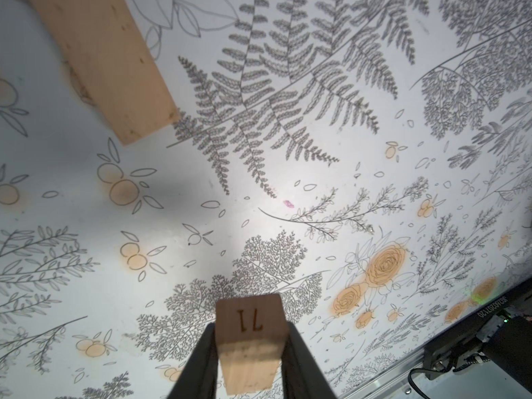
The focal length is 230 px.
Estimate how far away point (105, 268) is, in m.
0.117
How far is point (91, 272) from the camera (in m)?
0.115
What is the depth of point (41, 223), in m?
0.100
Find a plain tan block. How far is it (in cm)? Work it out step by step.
Position in the image: (251, 334)
Endpoints: (217, 348), (286, 339)
Size in the image = sqrt((286 - 217)^2 + (348 - 339)^2) = 70 px
Physical size ≈ 2.6 cm
Depth = focal length * physical size / size in the image = 230 * 2.6 / 70 = 8.5 cm
